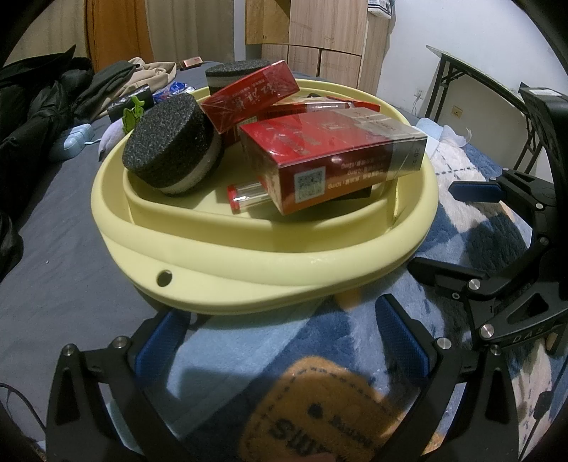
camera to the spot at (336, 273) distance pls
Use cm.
~7.7 cm

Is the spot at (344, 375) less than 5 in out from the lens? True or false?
true

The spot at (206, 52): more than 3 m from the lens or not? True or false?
false

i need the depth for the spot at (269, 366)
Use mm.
~88 mm

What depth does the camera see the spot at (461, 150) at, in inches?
~7.5 in

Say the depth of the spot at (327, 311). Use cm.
~10.4 cm

